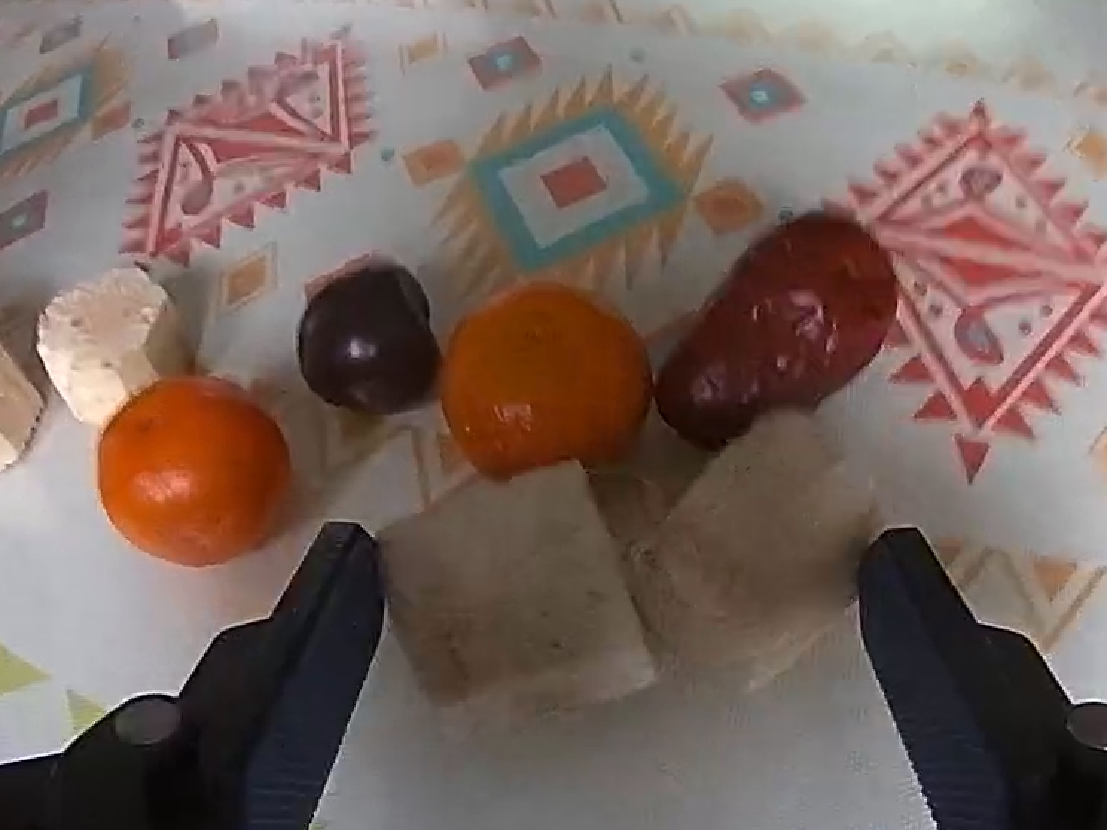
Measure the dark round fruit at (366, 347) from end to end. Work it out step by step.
Actual size ~ 2.7 cm
Edge pixels: (349, 268), (382, 416)
Apparent size = sqrt((382 - 349)**2 + (416 - 268)**2) = 152 px
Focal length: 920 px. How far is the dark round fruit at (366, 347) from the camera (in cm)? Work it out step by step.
Distance = focal length * actual size / apparent size = 920 * 2.7 / 152 = 16.3 cm
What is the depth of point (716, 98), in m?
0.228
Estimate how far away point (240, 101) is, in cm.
24.2
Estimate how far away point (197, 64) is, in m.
0.259
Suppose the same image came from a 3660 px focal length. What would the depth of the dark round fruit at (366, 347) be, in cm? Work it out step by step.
Distance = focal length * actual size / apparent size = 3660 * 2.7 / 152 = 65.0 cm
